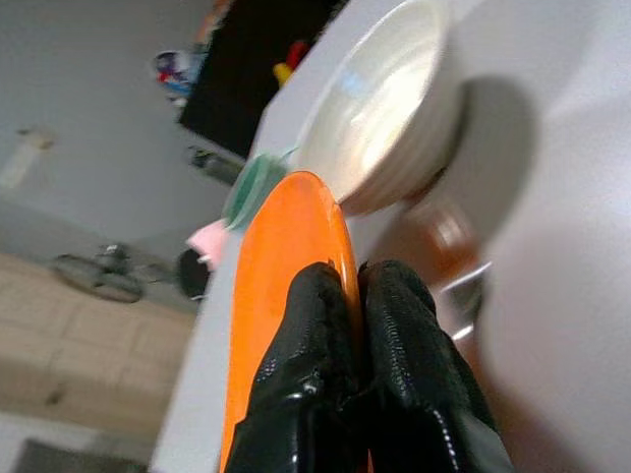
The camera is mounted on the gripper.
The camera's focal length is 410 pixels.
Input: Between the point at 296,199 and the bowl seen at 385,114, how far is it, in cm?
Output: around 15.8 cm
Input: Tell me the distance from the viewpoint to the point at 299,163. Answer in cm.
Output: around 34.1 cm
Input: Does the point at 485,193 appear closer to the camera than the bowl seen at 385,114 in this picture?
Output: yes
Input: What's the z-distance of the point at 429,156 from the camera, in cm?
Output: around 23.7 cm
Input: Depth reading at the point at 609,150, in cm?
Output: around 17.0 cm
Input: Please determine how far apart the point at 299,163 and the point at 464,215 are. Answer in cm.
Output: around 15.5 cm
